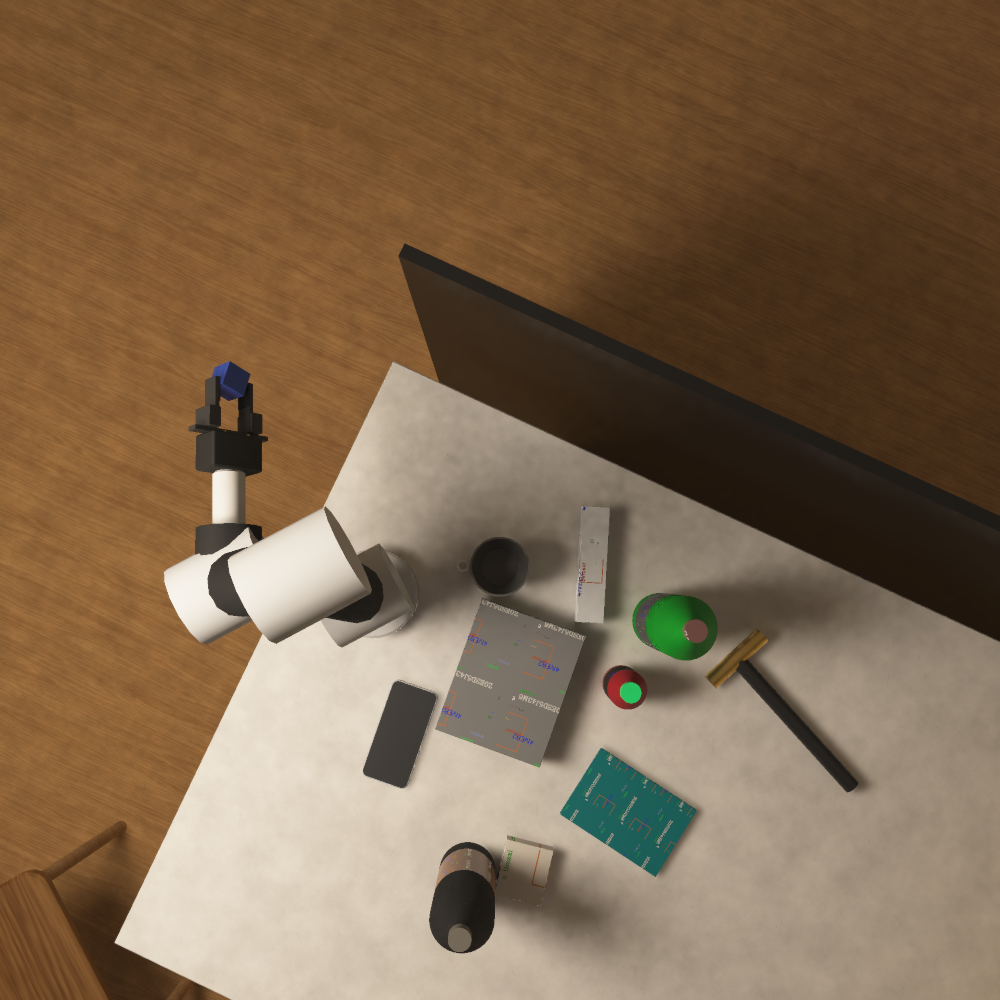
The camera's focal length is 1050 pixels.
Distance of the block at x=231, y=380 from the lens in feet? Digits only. 4.3
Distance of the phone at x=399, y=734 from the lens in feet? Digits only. 5.4
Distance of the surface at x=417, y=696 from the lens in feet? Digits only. 5.4
